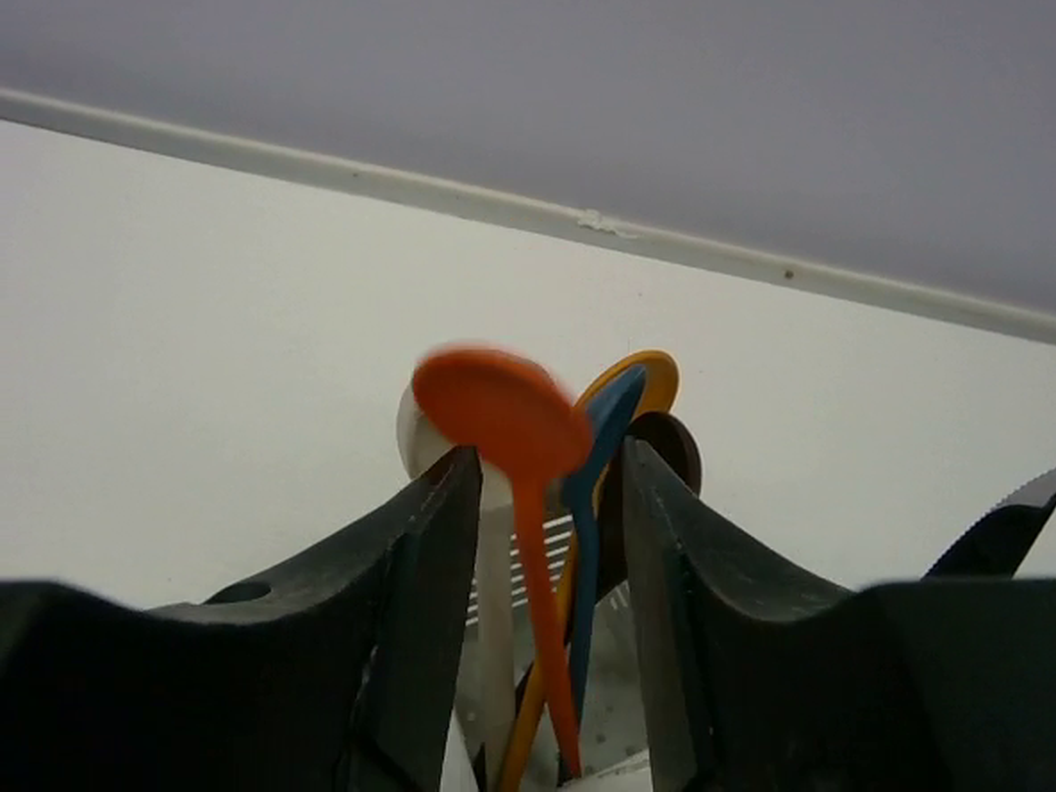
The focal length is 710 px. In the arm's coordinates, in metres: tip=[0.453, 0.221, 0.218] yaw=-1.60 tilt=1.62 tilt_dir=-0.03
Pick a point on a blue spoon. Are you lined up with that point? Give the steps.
Blue spoon: pixel (612, 407)
Where the gripper would land if it went straight down: (530, 726)
Offset right in the image ≈ 0.017 m
Offset up in the image ≈ 0.030 m
Image right, in the arm's axes = (cos(yaw), sin(yaw)) = (cos(-1.60), sin(-1.60)) = (-0.029, -1.000)
Image up, in the arm's axes = (-sin(yaw), cos(yaw)) = (1.000, -0.029)
Move = offset right · image right + offset up · image up = 0.017 · (-0.029, -1.000) + 0.030 · (1.000, -0.029) = (0.030, -0.018) m
New position = tip + move = (0.453, 0.221) + (0.030, -0.018) = (0.483, 0.203) m
Distance to move = √(0.030² + (-0.018)²) = 0.035 m
Lined up (within 0.02 m)? 0.035 ≥ 0.02, so no
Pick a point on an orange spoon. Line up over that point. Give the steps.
Orange spoon: pixel (493, 400)
Where the gripper would land if it went straight down: (530, 726)
Offset right in the image ≈ -0.013 m
Offset up in the image ≈ 0.018 m
Image right, in the arm's axes = (cos(yaw), sin(yaw)) = (cos(-1.60), sin(-1.60)) = (-0.029, -1.000)
Image up, in the arm's axes = (-sin(yaw), cos(yaw)) = (1.000, -0.029)
Move = offset right · image right + offset up · image up = -0.013 · (-0.029, -1.000) + 0.018 · (1.000, -0.029) = (0.018, 0.012) m
New position = tip + move = (0.453, 0.221) + (0.018, 0.012) = (0.471, 0.233) m
Distance to move = √(0.018² + 0.012²) = 0.022 m
Already lined up (within 0.02 m)? 0.022 ≥ 0.02, so no
